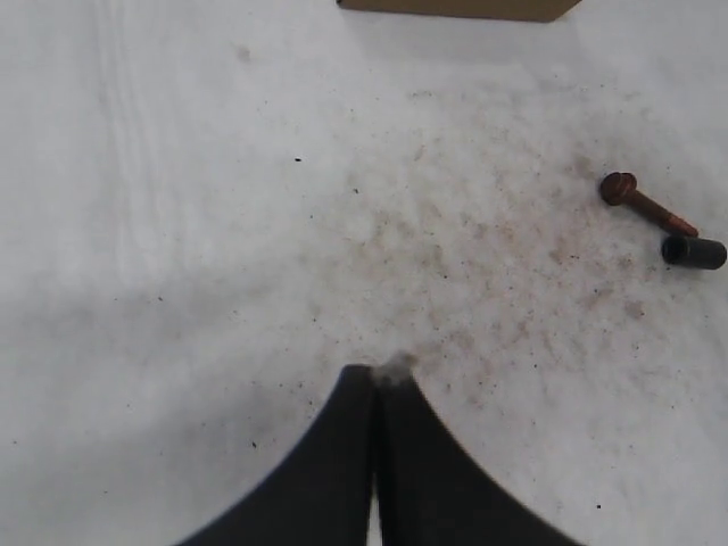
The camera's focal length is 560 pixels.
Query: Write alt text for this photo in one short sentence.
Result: A rusty bolt and a short black cylinder lie on a stained pale surface in front of a dark gripper.
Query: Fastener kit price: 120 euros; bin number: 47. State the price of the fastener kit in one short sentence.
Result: The fastener kit costs 120 euros.
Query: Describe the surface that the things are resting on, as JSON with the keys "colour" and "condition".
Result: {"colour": "whitish grey", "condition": "speckled and stained with brown marks"}
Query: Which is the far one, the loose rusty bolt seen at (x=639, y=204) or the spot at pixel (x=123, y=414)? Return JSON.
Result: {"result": "loose rusty bolt seen at (x=639, y=204)"}
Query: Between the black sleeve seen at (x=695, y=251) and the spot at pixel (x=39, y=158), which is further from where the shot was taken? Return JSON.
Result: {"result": "black sleeve seen at (x=695, y=251)"}
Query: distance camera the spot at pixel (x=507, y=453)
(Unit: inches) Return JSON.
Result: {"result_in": 9.9}
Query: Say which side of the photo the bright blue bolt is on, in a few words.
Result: Right side, but it's rusty brown.
